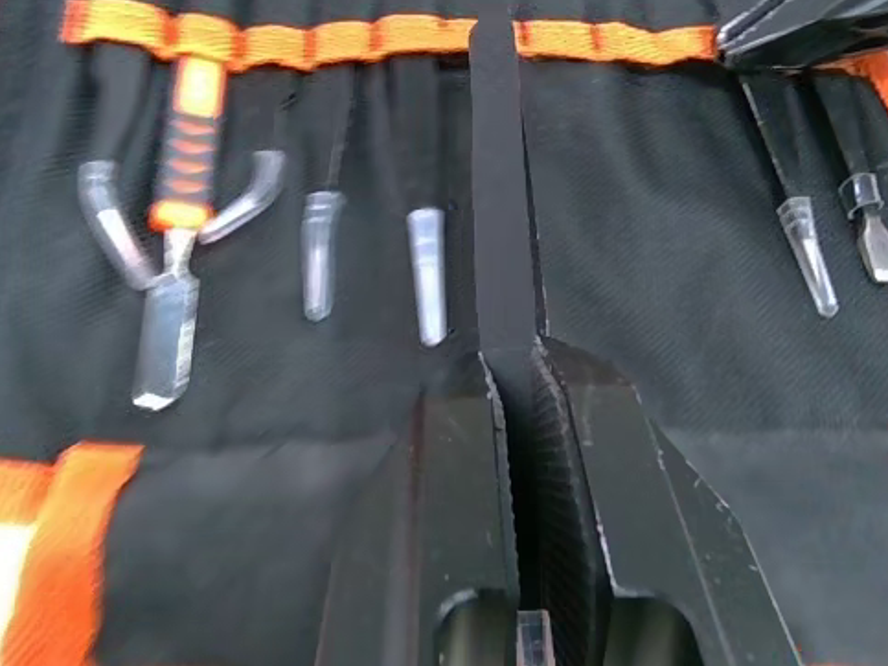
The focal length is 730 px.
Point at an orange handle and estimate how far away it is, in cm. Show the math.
Location: (197, 94)
Opposite edges: (164, 142), (217, 148)
Size in the image = √((217 - 164)² + (148 - 142)²) = 53 px
Physical size ≈ 1.0 cm
Depth = focal length × physical size / size in the image = 730 × 1.0 / 53 = 13.8 cm
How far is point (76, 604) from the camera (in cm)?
10.9
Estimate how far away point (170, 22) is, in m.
0.158
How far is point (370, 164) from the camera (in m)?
0.147
